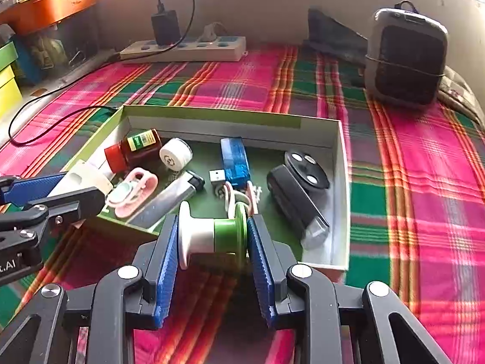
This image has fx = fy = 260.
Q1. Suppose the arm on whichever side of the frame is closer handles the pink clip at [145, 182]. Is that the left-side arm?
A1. yes

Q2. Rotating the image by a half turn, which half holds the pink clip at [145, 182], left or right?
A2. right

